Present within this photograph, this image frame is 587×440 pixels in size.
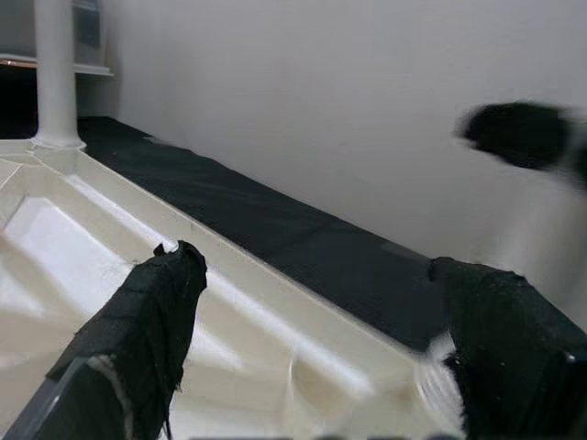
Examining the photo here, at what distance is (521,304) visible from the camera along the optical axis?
71mm

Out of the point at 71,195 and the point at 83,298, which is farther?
the point at 71,195

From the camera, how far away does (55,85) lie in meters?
0.44

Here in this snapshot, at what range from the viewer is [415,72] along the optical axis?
48.0cm

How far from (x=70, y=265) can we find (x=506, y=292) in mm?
291

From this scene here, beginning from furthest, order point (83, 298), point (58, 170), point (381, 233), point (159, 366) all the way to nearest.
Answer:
point (381, 233), point (58, 170), point (83, 298), point (159, 366)

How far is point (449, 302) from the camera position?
94 millimetres

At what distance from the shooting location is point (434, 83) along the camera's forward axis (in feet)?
1.55

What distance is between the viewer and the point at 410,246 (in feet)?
1.72

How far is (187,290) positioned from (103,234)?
0.28 meters

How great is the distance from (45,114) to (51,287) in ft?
1.00

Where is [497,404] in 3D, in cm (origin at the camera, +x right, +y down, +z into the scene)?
(3.9, 3.6, 7.2)

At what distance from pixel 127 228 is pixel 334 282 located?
199mm

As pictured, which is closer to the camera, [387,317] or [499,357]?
[499,357]

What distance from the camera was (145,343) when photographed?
6.5 cm

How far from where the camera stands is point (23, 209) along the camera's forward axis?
1.060ft

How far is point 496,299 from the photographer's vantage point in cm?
7.7

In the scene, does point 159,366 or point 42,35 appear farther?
point 42,35

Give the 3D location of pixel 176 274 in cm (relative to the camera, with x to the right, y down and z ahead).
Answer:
(-2.7, 1.2, 8.3)

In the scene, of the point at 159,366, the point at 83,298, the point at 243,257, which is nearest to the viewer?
the point at 159,366

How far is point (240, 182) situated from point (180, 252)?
50.9 cm

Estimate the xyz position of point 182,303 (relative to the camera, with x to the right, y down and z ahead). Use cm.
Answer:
(-2.6, 1.9, 8.5)

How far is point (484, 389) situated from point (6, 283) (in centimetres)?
27.1
